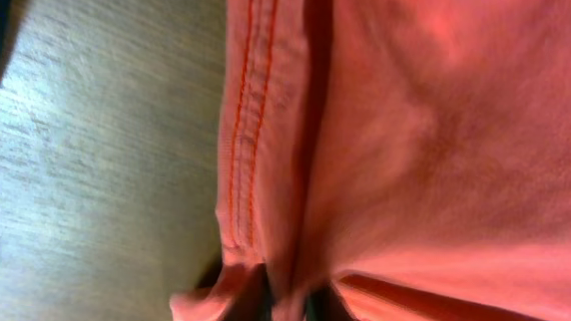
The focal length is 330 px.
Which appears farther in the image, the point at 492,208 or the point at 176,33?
the point at 492,208

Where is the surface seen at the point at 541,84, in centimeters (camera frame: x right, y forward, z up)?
(8.8, 10.9, 2.6)

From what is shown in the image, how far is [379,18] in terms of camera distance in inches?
3.90

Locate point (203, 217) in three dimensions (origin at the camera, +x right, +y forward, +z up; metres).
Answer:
(-0.038, 0.151, -0.027)

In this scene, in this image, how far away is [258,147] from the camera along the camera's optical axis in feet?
0.403

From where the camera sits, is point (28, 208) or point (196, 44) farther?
point (28, 208)

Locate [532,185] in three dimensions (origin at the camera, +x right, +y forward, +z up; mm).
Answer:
(100, 128, -10)

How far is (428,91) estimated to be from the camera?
0.111 m

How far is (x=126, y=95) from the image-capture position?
4.56 inches

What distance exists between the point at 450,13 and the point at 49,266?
222mm

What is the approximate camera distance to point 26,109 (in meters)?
0.120

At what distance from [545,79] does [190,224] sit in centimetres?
15.3

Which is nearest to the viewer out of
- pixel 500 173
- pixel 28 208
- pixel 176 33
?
pixel 176 33

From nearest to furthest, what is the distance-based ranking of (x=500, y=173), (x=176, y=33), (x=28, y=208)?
1. (x=176, y=33)
2. (x=500, y=173)
3. (x=28, y=208)

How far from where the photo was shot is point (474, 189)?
0.129 meters

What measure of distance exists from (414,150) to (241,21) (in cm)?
7.7

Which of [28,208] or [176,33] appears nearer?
[176,33]

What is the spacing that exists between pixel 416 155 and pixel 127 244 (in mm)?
144

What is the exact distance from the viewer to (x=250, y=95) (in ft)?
0.370

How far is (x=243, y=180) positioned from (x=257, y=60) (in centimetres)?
4.9

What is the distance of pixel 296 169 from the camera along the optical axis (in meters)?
0.127

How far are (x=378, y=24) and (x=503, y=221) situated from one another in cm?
10.0

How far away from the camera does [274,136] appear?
0.120 metres
